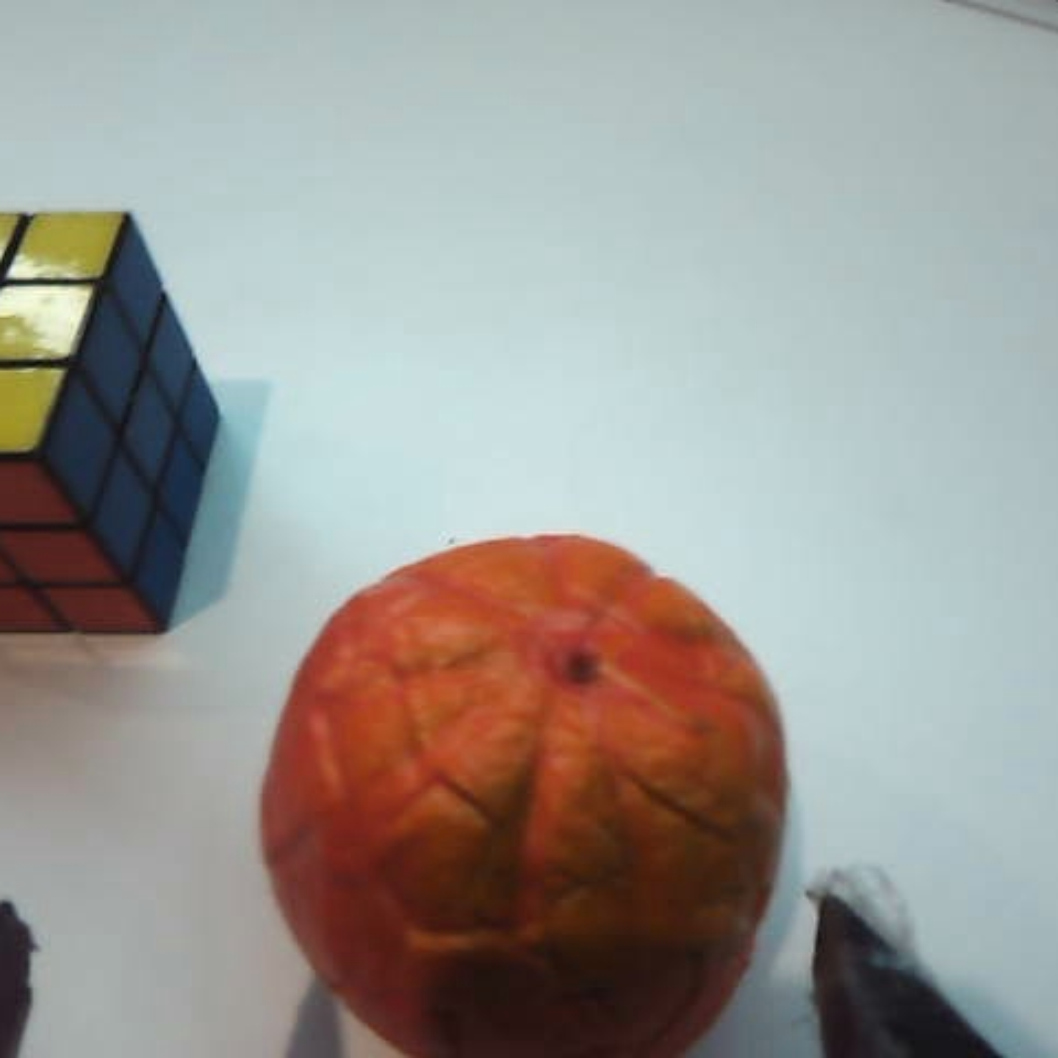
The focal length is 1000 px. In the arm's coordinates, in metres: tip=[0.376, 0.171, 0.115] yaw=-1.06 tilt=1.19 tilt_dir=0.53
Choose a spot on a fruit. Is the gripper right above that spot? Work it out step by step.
Fruit: pixel (521, 810)
Going straight down, the gripper lands at: (440, 946)
Error right in the picture ≈ 0.008 m
Error up in the picture ≈ 0.013 m
Picture right, in the arm's axes = (cos(yaw), sin(yaw)) = (cos(-1.06), sin(-1.06)) = (0.489, -0.872)
Picture up, in the arm's axes = (-sin(yaw), cos(yaw)) = (0.872, 0.489)
Move = error right × picture right + error up × picture up = 0.008 × (0.489, -0.872) + 0.013 × (0.872, 0.489) = (0.015, -0.001) m
Goal = tip + move = (0.376, 0.171) + (0.015, -0.001) = (0.391, 0.170) m
Distance to move = √(0.015² + (-0.001)²) = 0.015 m
Lined up (within 0.02 m)? 0.015 < 0.02, so yes
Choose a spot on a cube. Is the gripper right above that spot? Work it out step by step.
Cube: pixel (12, 417)
Going straight down, the gripper lands at: (440, 946)
Error right in the picture ≈ -0.075 m
Error up in the picture ≈ 0.080 m
Picture right, in the arm's axes = (cos(yaw), sin(yaw)) = (cos(-1.06), sin(-1.06)) = (0.489, -0.872)
Picture up, in the arm's axes = (-sin(yaw), cos(yaw)) = (0.872, 0.489)
Move = error right × picture right + error up × picture up = -0.075 × (0.489, -0.872) + 0.080 × (0.872, 0.489) = (0.033, 0.105) m
Goal = tip + move = (0.376, 0.171) + (0.033, 0.105) = (0.409, 0.276) m
Distance to move = √(0.033² + 0.105²) = 0.110 m
Lined up (within 0.02 m)? 0.110 ≥ 0.02, so no
